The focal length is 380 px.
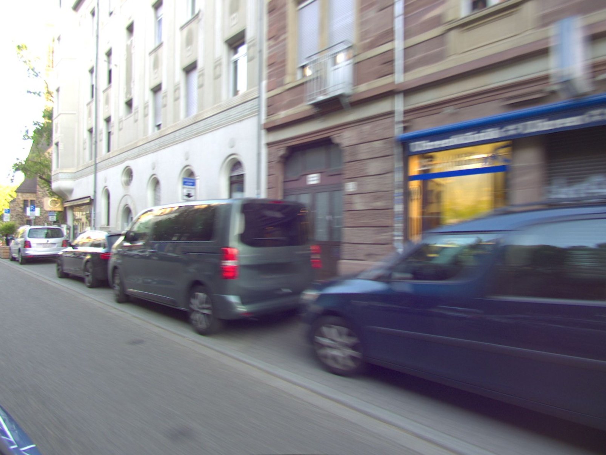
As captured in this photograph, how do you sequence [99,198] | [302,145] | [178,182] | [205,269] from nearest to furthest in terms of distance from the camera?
[205,269] < [302,145] < [178,182] < [99,198]

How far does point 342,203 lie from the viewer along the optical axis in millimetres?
8737

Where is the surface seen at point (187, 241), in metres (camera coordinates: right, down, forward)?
(-1.66, 0.19, 5.40)

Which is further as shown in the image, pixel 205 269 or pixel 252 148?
pixel 252 148

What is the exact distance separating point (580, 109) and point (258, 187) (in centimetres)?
757

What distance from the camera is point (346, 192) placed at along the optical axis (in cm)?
835

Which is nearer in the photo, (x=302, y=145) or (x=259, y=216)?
(x=259, y=216)

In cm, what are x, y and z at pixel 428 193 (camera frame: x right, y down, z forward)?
(267, -70, 805)

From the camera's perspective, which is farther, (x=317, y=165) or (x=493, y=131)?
(x=317, y=165)

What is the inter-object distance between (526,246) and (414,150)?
477 cm

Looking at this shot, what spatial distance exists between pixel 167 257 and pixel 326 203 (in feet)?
14.3

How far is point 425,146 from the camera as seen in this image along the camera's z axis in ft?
23.0

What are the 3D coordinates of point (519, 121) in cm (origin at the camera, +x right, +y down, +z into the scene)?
(334, -160, 591)

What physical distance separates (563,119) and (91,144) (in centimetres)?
2464

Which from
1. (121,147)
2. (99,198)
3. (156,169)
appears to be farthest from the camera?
(99,198)

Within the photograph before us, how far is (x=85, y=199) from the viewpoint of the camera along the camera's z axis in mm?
21864

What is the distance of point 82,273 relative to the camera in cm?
1104

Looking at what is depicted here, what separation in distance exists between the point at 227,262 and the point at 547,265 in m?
3.40

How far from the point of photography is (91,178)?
2210cm

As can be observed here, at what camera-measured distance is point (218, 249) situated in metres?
4.86

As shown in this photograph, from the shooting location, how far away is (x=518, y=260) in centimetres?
273

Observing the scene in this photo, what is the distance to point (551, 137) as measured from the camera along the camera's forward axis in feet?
19.6

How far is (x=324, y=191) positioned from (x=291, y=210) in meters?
3.81
